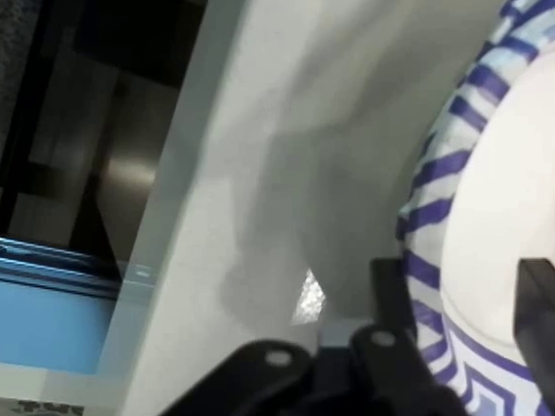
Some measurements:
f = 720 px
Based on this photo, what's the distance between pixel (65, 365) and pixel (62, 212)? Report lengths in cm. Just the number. 17.8
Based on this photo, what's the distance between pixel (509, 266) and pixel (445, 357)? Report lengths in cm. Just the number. 5.8
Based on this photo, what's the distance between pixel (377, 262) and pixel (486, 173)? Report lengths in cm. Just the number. 6.2
